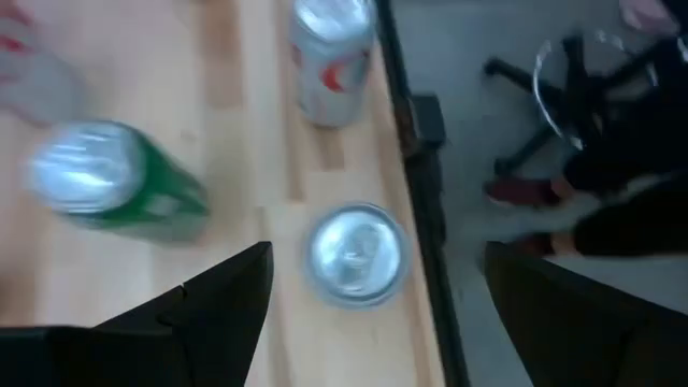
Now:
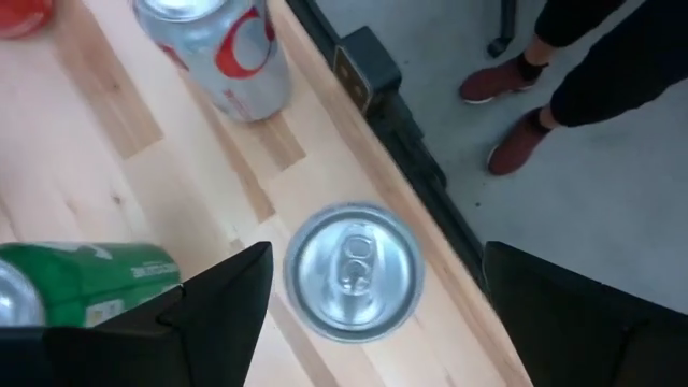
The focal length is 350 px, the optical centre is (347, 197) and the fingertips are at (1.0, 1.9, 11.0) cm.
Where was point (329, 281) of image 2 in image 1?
[337, 251]
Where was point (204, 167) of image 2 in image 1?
[265, 142]
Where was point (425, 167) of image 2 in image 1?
[433, 218]
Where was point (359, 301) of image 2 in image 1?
[352, 274]
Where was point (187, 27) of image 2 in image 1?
[318, 42]
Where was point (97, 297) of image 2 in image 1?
[166, 194]
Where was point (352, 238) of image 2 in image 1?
[365, 228]
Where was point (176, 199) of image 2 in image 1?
[233, 157]
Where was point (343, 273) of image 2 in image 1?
[349, 249]
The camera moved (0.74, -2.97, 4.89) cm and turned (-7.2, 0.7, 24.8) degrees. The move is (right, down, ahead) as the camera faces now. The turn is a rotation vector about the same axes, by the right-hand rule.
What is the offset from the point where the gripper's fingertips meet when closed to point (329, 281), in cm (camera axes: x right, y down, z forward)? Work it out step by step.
Same point in image 1: (337, 251)
Lens distortion: small
Corrected for the turn = (337, 251) rotated by (7.2, -0.7, -24.8) degrees = (347, 208)
Shift in y = 208 - 281 = -73 px
Pixels from centre = 208 - 197 = 11 px
Depth = (focal length * move down - pixels from centre * move ahead) / shift = (350 * (-2.97) - 11 * 4.89) / (-73) = (-1039.5 - 53.79) / (-73) = -1093.29 / (-73) = 15.0 cm
Right of the camera = (x - centre x) * depth / focal length = (329 - 347) * 15.0 / 350 = -0.8 cm
Down from the camera = (y - centre y) * depth / focal length = (281 - 197) * 15.0 / 350 = 3.6 cm
From the fingertips = (right, down, depth) - fingertips = (-0.8, 3.6, 15.0) - (1.0, 1.9, 11.0) = (-1.8, 1.7, 4.0) cm
If I closed now, would that point be between the fingertips? no
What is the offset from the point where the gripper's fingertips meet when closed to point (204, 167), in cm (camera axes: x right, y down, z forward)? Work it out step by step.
Same point in image 1: (265, 142)
Lens distortion: small
Corrected for the turn = (265, 142) rotated by (7.2, -0.7, -24.8) degrees = (233, 139)
Shift in x = 233 - 204 = 29 px
Pixels from centre = 233 - 347 = -114 px
Depth = (focal length * move right - pixels from centre * move ahead) / shift = (350 * 0.74 - (-114) * 4.89) / 29 = (259 - (-557.46)) / 29 = 816.46 / 29 = 28.2 cm
Right of the camera = (x - centre x) * depth / focal length = (204 - 347) * 28.2 / 350 = -11.5 cm
Down from the camera = (y - centre y) * depth / focal length = (167 - 197) * 28.2 / 350 = -2.4 cm
From the fingertips = (right, down, depth) - fingertips = (-11.5, -2.4, 28.2) - (1.0, 1.9, 11.0) = (-12.5, -4.3, 17.2) cm
If I closed now, would that point be between the fingertips? no
